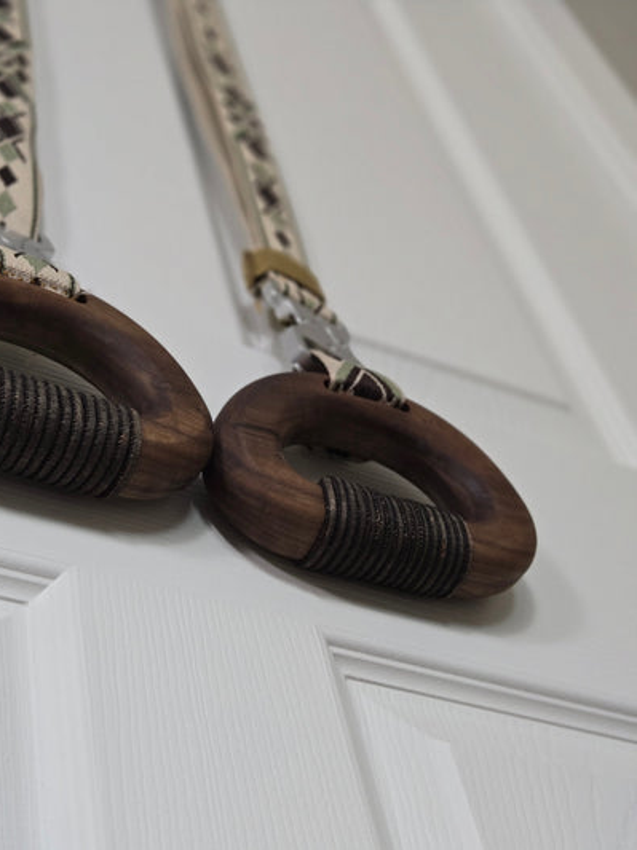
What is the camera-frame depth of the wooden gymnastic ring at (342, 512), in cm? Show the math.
Edge pixels: (213, 441), (535, 537)
Physical size across the line of sight ≈ 14.9 cm
Apparent size = √((535 - 213)² + (537 - 441)²) = 336 px
Focal length ≈ 1140 px
Depth = focal length · physical size / apparent size = 1140 · 14.9 / 336 = 50.6 cm
